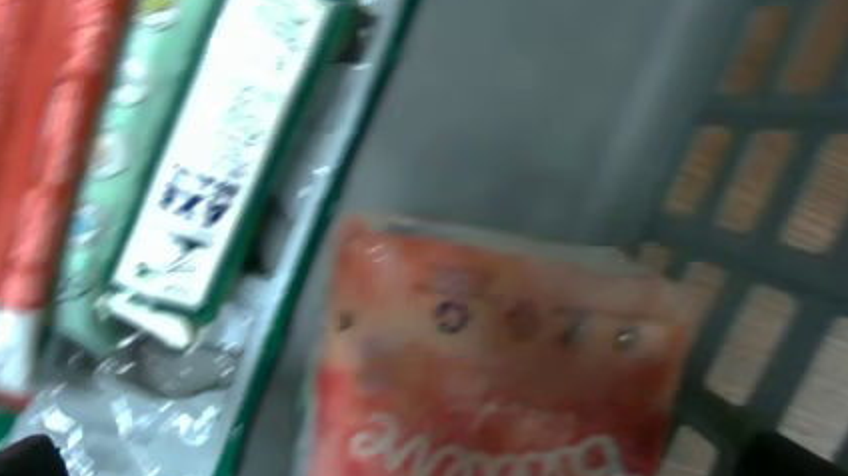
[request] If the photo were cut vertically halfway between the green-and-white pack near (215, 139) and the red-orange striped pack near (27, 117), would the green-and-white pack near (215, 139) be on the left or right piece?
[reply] right
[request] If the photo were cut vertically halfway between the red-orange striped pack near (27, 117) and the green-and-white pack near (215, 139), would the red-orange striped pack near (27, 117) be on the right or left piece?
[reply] left
